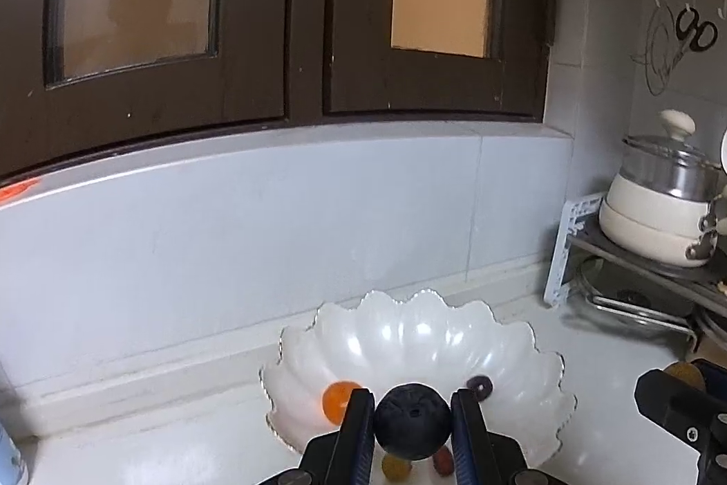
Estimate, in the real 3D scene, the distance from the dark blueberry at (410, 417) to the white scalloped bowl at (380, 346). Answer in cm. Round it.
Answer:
Around 37 cm.
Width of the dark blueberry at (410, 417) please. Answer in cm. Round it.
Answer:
roughly 2 cm
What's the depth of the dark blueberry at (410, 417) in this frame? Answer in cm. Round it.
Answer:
It's 12 cm away.
